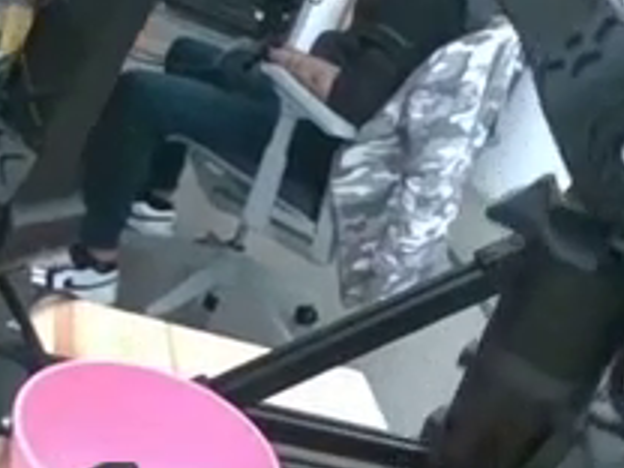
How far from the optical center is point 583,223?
39.6 cm

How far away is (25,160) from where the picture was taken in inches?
20.32

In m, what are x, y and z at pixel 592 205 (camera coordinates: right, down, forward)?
(0.109, -0.011, 0.376)

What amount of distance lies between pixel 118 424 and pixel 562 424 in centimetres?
27.4

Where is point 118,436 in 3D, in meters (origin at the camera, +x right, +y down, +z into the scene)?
(-0.113, 0.120, 0.569)

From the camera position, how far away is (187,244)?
280.3 cm

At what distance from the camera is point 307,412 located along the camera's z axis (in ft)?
2.503

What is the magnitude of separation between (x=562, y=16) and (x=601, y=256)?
0.095 metres

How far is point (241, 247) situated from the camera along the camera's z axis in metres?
2.858

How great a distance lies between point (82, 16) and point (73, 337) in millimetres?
295

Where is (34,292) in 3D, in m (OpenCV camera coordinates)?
(-0.208, 0.045, 0.742)

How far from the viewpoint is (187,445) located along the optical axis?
22.65 inches

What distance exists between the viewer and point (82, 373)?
0.558 m

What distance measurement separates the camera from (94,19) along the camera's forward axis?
484 millimetres

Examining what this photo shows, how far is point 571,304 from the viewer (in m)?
0.393
